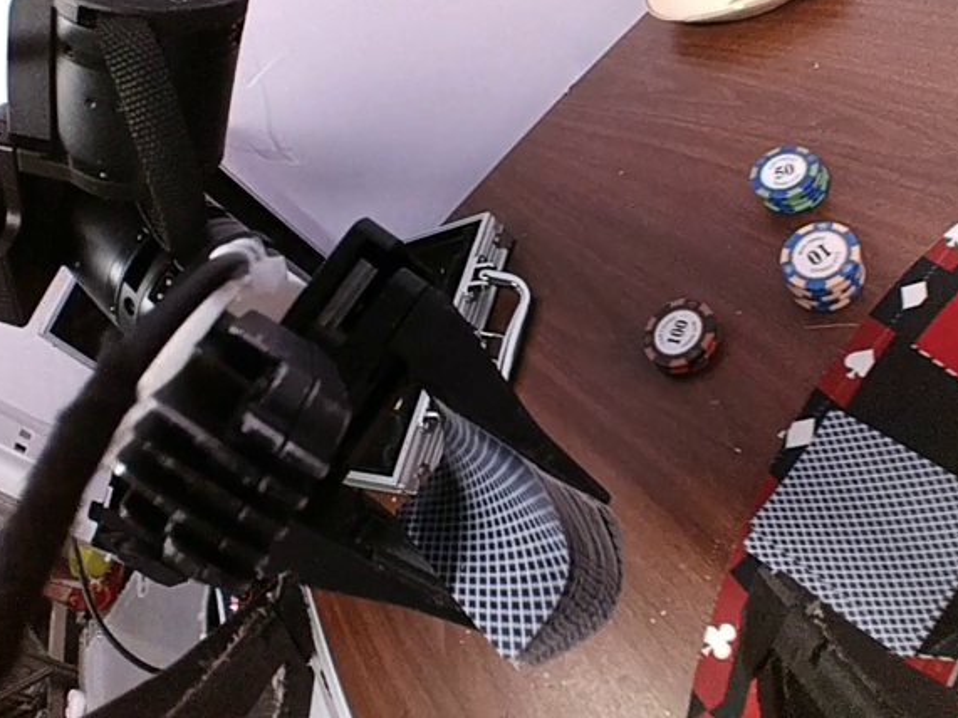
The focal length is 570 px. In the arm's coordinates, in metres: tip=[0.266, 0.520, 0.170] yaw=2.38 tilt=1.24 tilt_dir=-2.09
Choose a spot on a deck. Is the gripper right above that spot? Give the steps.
Deck: at (539, 559)
Going straight down, the gripper lands at: (530, 615)
Offset right in the picture: about -0.013 m
Offset up in the picture: about 0.019 m
Picture right, in the arm's axes = (cos(yaw), sin(yaw)) = (cos(2.38), sin(2.38)) = (-0.724, 0.690)
Picture up, in the arm's axes = (-sin(yaw), cos(yaw)) = (-0.690, -0.724)
Move = offset right * picture right + offset up * picture up = -0.013 * (-0.724, 0.690) + 0.019 * (-0.690, -0.724) = (-0.004, -0.023) m
Target = tip + move = (0.266, 0.520) + (-0.004, -0.023) = (0.262, 0.497) m
Distance to move = sqrt((-0.004)^2 + (-0.023)^2) = 0.023 m
Lined up (within 0.02 m)? 0.023 >= 0.02, so no
